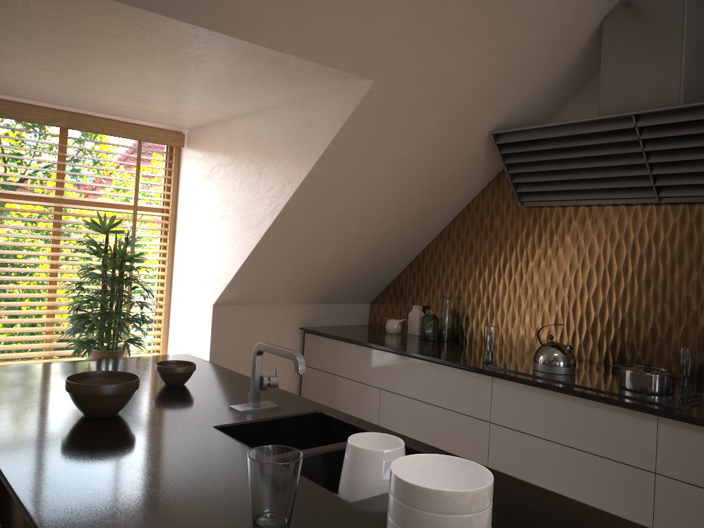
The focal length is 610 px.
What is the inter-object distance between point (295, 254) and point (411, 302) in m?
1.01

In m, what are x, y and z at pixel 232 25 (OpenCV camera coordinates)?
(-0.42, -0.75, 2.15)

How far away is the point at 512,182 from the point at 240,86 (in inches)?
61.0

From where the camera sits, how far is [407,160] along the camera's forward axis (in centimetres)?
320

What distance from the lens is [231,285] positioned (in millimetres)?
3540

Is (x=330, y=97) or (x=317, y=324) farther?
(x=317, y=324)

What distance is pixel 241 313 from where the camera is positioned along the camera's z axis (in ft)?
12.4

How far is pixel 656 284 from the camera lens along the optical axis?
9.51 feet

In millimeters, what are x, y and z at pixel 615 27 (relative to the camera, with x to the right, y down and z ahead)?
(1219, -976, 2817)

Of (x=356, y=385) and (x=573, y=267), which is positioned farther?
(x=356, y=385)

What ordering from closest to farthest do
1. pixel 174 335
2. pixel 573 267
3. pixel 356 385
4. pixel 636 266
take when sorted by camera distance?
pixel 636 266, pixel 573 267, pixel 356 385, pixel 174 335

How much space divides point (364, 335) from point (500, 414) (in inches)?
46.5

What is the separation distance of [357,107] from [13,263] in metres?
2.28

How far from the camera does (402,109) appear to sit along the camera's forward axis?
2858 millimetres

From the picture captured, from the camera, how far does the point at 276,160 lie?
126 inches

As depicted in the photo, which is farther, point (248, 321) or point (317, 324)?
point (317, 324)

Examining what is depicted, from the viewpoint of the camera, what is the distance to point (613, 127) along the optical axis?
9.10 ft

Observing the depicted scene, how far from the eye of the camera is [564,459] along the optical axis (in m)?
2.56

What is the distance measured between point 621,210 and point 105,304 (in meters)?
2.71

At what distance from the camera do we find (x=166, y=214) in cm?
403

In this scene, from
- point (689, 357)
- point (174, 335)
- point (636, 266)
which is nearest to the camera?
point (689, 357)

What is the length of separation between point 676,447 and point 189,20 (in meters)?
2.31

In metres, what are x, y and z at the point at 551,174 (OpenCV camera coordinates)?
(1.05, -0.33, 3.19)
